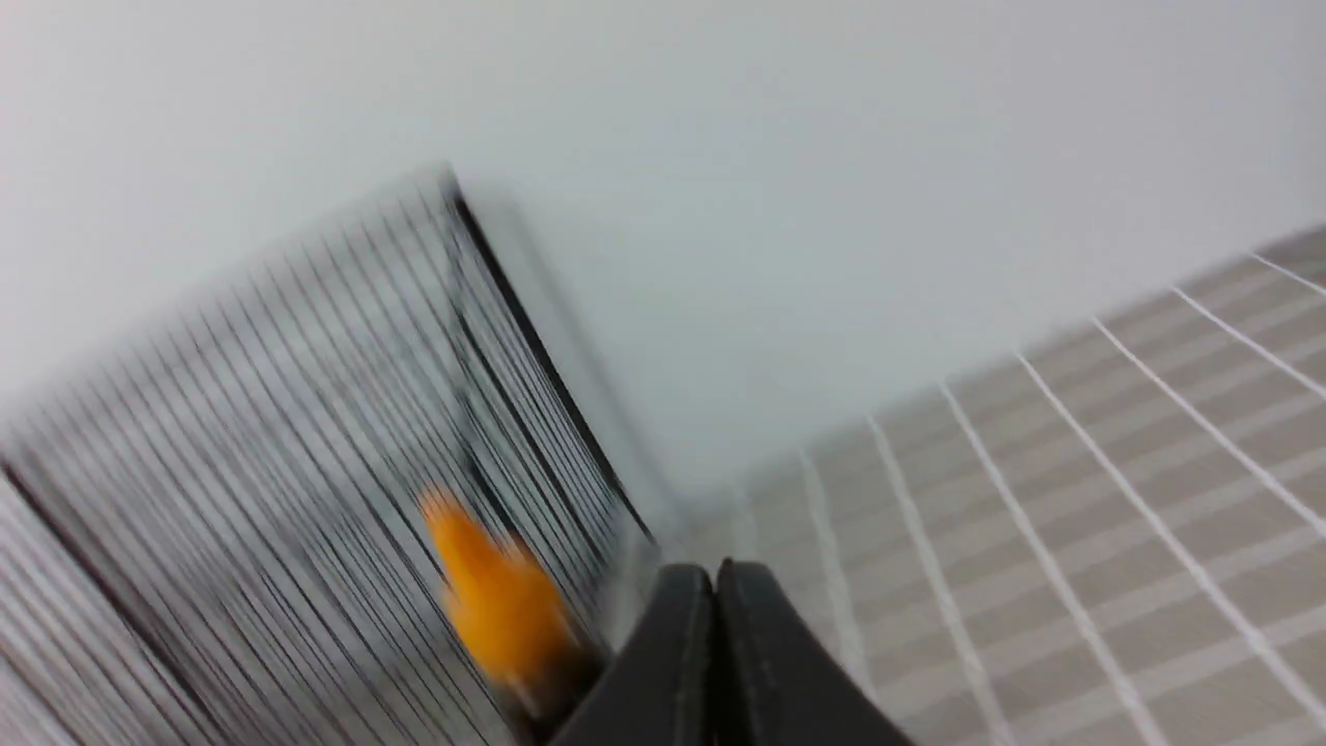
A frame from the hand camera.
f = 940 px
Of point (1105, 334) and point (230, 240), point (230, 240) is higher.
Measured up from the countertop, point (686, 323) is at 120 mm.
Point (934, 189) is 125 mm above the countertop.
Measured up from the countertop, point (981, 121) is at 147 mm.
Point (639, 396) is 91 mm above the countertop.
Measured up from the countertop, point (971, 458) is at 0 mm.
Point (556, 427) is 103 mm above the countertop.
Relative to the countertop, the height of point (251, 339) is 240 mm.
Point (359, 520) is 101 mm above the countertop.
